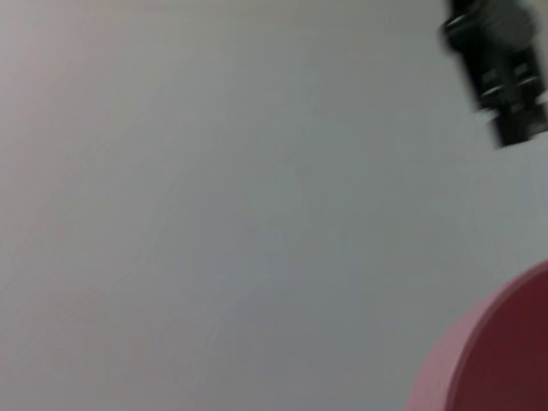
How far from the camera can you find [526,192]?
1.448 feet

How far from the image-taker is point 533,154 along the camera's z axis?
1.510ft

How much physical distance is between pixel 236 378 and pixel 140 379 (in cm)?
6.5

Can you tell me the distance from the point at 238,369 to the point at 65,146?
0.767 feet

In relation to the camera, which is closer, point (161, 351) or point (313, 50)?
point (161, 351)

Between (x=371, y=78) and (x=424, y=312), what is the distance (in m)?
0.22

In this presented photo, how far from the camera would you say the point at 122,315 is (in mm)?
376

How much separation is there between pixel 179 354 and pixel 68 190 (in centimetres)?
16.3

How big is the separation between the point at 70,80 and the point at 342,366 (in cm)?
33.1

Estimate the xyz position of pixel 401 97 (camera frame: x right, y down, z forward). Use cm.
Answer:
(12.1, -10.1, 47.8)

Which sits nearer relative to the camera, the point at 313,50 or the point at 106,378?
the point at 106,378

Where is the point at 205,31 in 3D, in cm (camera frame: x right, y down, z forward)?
(-6.0, -16.7, 49.7)

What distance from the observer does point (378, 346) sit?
1.223 feet

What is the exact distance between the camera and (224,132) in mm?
452

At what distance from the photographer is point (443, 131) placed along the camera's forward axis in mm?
463

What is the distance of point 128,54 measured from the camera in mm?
478

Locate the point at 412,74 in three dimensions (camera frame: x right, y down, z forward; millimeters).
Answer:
(135, -125, 492)

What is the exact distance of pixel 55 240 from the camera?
1.317 ft

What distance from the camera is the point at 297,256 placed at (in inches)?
15.79

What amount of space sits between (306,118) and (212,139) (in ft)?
0.28
